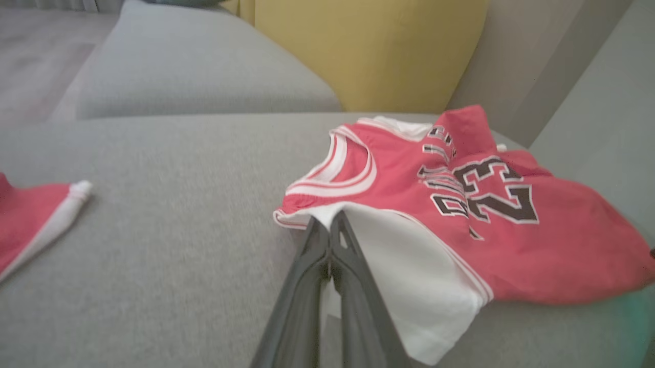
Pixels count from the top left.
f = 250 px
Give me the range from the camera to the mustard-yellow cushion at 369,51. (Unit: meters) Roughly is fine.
0.59 m.

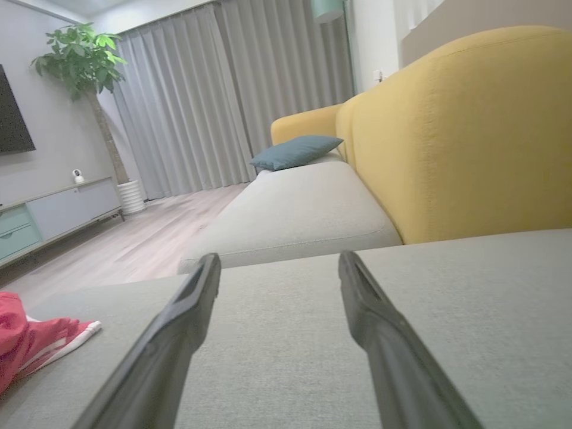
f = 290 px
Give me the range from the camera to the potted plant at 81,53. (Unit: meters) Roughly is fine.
2.81 m.

